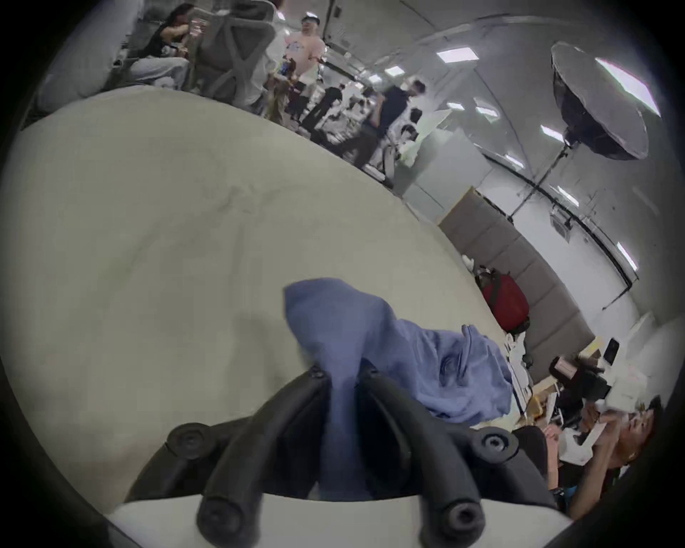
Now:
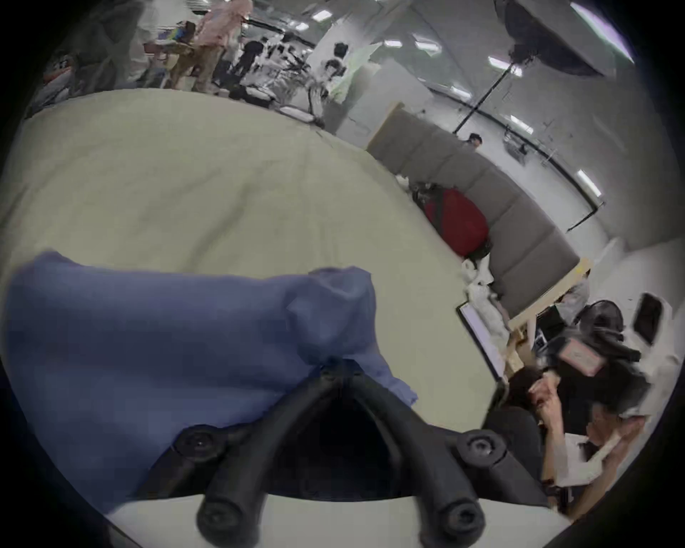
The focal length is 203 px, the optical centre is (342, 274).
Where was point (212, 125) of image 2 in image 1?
[361, 200]
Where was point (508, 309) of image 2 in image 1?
[533, 377]
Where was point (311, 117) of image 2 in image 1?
[384, 177]
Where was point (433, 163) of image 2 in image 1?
[493, 250]
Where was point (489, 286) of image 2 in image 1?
[522, 356]
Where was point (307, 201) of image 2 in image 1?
[434, 285]
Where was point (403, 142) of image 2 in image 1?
[471, 227]
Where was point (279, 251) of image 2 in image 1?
[437, 317]
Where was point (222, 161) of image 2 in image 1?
[391, 246]
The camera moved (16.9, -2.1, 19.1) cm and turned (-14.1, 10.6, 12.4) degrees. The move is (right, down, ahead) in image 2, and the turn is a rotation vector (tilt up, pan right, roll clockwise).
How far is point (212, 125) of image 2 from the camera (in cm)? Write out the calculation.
Same point in image 1: (361, 200)
Lens distortion: too large to triangulate
Depth by eye ≈ 29.1 cm
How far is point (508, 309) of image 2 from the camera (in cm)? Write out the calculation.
Same point in image 1: (533, 377)
Lens distortion: too large to triangulate
Depth by eye ≈ 56.4 cm
